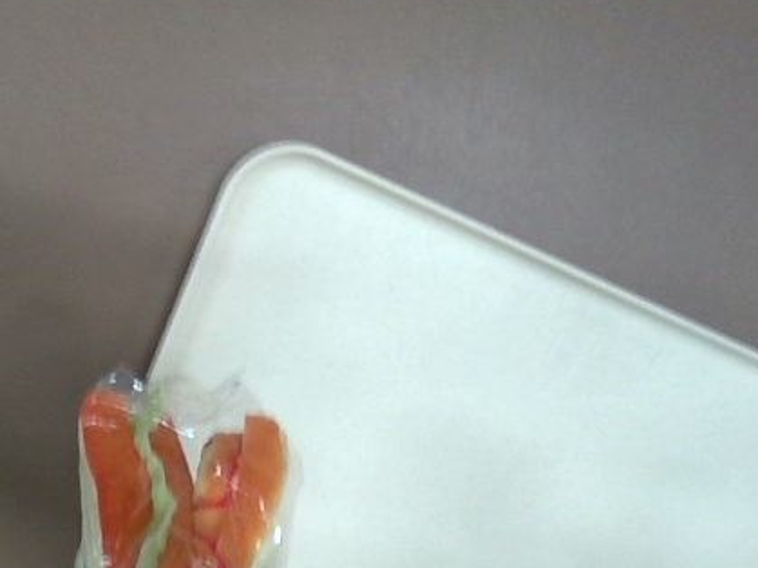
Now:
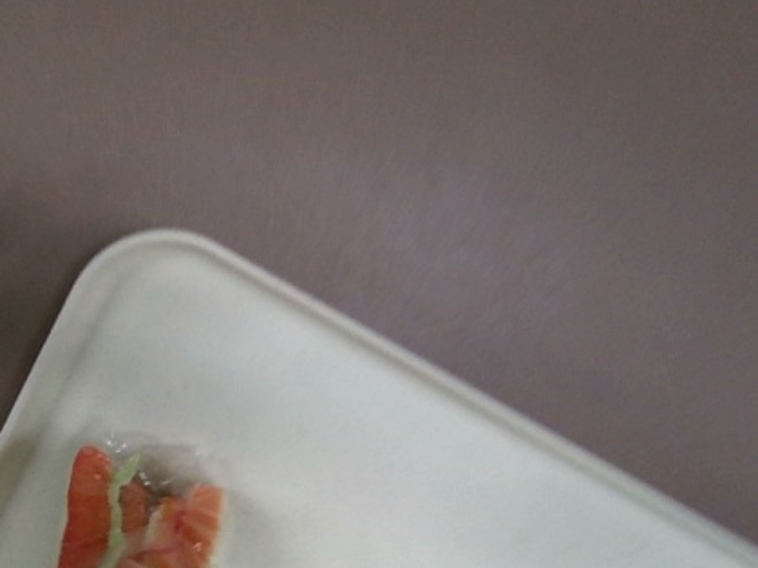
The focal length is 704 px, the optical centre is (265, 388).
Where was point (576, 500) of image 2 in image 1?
[603, 321]
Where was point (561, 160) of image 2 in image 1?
[575, 57]
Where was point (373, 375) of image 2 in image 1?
[442, 239]
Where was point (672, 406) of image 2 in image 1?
[674, 241]
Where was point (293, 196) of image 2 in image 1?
[373, 108]
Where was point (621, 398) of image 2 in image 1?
[634, 239]
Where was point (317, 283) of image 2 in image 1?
[395, 173]
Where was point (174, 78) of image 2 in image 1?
[279, 29]
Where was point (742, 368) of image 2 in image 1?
[729, 205]
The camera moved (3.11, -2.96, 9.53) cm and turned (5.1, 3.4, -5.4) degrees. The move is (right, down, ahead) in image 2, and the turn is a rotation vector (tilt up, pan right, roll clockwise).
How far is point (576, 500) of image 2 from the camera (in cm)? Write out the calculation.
Same point in image 1: (603, 321)
Lens distortion: small
Without the rotation = (603, 321) rotated by (-5.1, -3.4, 5.4) degrees = (554, 414)
Disparity in y = 414 - 500 = -86 px
Pixels from centre = 414 - 388 = 26 px
Depth = (focal length × move down - pixels from centre × move ahead) / disparity = (704 × (-2.96) - 26 × 9.53) / (-86) = (-2083.84 - 247.78) / (-86) = -2331.62 / (-86) = 27.1 cm
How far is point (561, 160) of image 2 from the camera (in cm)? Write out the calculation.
Same point in image 1: (575, 57)
Lens distortion: small
Without the rotation = (575, 57) rotated by (-5.1, -3.4, 5.4) degrees = (542, 164)
Disparity in x = 542 - 561 = -19 px
Pixels from centre = 542 - 265 = 277 px
Depth = (focal length × move right - pixels from centre × move ahead) / disparity = (704 × 3.11 - 277 × 9.53) / (-19) = (2189.44 - 2639.81) / (-19) = -450.37 / (-19) = 23.7 cm
